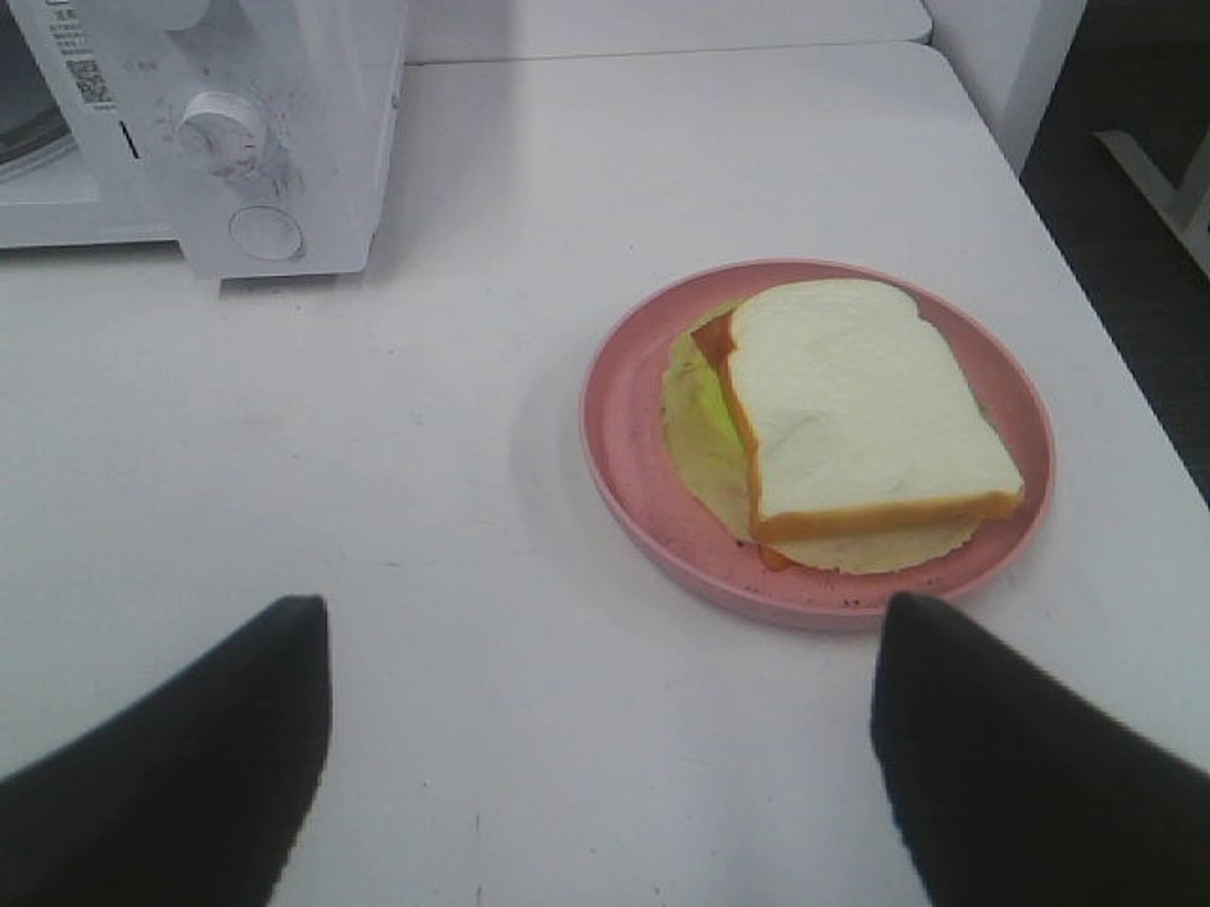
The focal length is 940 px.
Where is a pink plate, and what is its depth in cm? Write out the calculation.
Location: (666, 520)
Edge pixels: (585, 444), (1052, 444)
Apparent size = 1052 - 585 = 467 px
Actual size: about 20.7 cm
Distance from the camera = focal length * actual size / apparent size = 940 * 20.7 / 467 = 41.7 cm
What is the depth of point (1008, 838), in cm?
8.9
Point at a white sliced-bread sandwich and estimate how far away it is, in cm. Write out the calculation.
Location: (866, 435)
Edge pixels: (743, 444), (964, 380)
Apparent size = sqrt((964 - 743)^2 + (444 - 380)^2) = 230 px
Actual size: about 10.4 cm
Distance from the camera = focal length * actual size / apparent size = 940 * 10.4 / 230 = 42.5 cm
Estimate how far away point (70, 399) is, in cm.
48.5
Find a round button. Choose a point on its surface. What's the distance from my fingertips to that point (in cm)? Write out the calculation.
Where the fingertips would meet: pixel (606, 662), depth: about 12.0 cm
Round button: pixel (267, 235), depth: about 49.4 cm
Ahead = object depth - fingertip depth = 49.4 - 12.0 = 37.4 cm
Right of the fingertips: about -17.6 cm
Down from the fingertips: about -12.6 cm
Total distance = sqrt(ahead^2 + right^2 + down^2) = sqrt(37.4^2 + (-17.6)^2 + (-12.6)^2) = 43.2 cm
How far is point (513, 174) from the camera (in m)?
0.602
